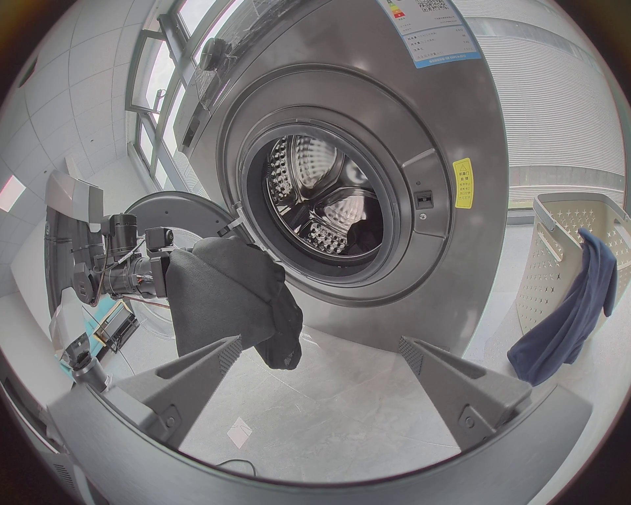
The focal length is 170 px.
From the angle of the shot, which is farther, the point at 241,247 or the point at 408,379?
the point at 408,379

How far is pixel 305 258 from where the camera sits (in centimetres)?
43.8

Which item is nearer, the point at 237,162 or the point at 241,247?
the point at 241,247

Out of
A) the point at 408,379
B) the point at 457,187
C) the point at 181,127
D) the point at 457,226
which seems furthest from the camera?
the point at 408,379

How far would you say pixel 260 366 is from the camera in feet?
1.933

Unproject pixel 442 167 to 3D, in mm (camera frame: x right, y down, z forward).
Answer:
(132, -87, 141)

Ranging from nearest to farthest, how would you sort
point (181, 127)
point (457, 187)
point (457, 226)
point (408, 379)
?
1. point (457, 187)
2. point (457, 226)
3. point (181, 127)
4. point (408, 379)

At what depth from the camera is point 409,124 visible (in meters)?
0.134

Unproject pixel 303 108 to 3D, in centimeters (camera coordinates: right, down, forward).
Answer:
(-1.6, -18.3, 17.7)

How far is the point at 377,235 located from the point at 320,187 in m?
0.265

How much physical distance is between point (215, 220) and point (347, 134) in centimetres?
33.7

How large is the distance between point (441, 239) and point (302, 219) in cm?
48.4

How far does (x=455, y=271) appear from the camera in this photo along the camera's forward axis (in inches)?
7.82

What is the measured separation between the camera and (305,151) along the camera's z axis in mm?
526

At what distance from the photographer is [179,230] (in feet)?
1.109

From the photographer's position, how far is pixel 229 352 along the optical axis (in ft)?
0.266

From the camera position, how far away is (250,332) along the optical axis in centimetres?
17.4

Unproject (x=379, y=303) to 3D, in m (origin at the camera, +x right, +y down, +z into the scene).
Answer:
(0.133, 0.109, 0.334)

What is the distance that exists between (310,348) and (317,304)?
23.8 cm

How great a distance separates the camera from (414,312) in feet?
0.966

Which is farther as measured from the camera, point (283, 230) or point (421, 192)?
point (283, 230)

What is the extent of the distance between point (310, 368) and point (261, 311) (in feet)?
1.556

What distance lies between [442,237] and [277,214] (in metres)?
0.376
